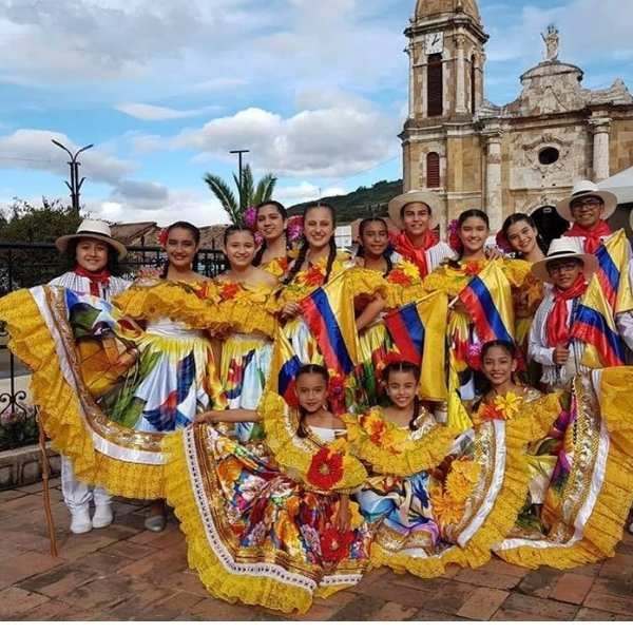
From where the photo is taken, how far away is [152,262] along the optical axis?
266 inches

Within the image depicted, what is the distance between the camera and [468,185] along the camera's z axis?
30422mm

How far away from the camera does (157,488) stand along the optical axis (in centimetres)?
383

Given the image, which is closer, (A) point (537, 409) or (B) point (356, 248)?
(A) point (537, 409)

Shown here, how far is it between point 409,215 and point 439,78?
2973 centimetres

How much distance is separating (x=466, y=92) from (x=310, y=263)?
29.8m

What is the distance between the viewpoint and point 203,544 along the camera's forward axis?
329cm

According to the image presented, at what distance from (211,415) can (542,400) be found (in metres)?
1.91

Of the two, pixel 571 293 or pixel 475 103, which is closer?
pixel 571 293

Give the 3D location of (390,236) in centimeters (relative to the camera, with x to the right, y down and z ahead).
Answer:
(54, -57, 484)

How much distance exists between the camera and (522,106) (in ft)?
98.2

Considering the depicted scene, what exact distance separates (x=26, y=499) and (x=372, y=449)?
8.18 feet

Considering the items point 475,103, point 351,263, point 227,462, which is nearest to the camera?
point 227,462

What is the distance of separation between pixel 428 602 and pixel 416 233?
2.55 m

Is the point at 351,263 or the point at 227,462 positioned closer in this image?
the point at 227,462

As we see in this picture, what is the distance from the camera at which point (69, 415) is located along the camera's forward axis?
375 cm

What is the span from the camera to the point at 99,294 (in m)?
4.08

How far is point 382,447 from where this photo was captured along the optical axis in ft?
11.9

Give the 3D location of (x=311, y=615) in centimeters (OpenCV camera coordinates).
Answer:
(-2, 130, 292)

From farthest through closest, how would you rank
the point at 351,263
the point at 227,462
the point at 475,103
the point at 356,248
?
the point at 475,103 → the point at 356,248 → the point at 351,263 → the point at 227,462

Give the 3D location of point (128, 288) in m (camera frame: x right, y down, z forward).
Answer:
(-1.17, -0.17, 4.17)

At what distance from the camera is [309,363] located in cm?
392

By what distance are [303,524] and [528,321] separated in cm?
227
